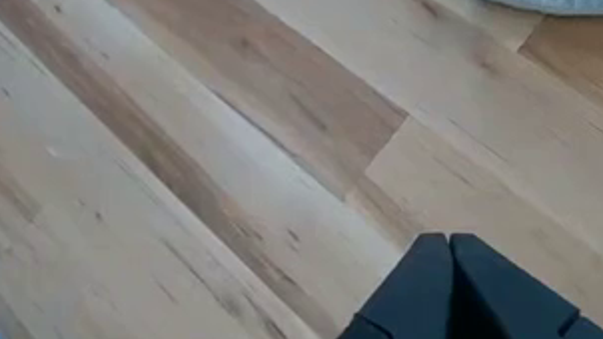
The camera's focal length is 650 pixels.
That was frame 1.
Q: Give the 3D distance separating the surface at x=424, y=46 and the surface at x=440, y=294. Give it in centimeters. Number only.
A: 19.3
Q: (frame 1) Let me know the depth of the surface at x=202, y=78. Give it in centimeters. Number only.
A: 30.0
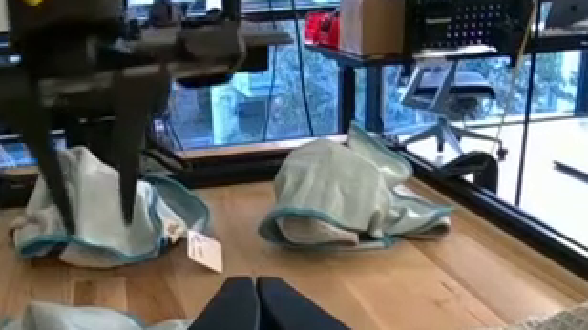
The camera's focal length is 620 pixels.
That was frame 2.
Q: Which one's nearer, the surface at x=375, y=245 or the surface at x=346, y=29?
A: surface at x=375, y=245
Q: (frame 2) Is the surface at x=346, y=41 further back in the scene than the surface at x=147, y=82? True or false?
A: True.
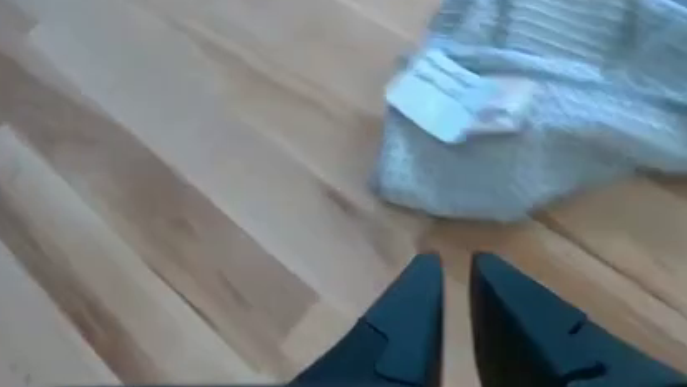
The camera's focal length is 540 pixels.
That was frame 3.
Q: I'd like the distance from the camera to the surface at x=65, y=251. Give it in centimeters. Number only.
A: 30.3
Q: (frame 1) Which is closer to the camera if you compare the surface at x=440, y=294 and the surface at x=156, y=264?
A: surface at x=440, y=294
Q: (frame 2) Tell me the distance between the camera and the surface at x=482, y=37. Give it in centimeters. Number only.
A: 260.3
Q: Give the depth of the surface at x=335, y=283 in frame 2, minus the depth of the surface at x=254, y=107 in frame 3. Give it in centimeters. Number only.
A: 21.6
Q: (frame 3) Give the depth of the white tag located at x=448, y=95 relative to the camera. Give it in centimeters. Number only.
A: 24.6
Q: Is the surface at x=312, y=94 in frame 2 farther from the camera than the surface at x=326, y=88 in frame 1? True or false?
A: True.
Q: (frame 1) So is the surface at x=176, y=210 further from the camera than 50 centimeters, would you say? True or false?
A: False.
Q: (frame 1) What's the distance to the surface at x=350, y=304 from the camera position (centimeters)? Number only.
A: 24.6
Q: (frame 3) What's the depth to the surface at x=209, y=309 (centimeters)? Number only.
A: 26.8
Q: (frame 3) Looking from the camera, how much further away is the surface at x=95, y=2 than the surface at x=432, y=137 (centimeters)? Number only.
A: 13.2
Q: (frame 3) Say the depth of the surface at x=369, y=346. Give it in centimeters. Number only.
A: 6.7
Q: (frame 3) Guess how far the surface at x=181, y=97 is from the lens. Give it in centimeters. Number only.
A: 32.4
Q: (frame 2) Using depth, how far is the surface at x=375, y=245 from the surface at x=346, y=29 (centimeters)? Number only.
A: 232.7
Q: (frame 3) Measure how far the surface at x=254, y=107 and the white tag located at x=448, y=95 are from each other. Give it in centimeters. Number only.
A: 11.6
